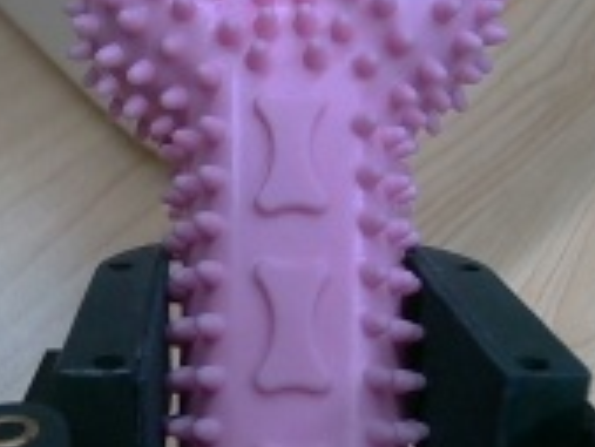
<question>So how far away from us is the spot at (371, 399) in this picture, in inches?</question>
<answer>3.1 in</answer>
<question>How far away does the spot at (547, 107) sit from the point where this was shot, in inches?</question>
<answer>11.3 in</answer>
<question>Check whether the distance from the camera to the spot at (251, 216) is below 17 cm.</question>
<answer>yes</answer>
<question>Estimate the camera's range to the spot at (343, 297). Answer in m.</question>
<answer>0.081 m</answer>
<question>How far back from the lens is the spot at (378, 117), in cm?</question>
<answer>9.0 cm</answer>
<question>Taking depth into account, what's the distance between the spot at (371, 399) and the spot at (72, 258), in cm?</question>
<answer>15.4 cm</answer>
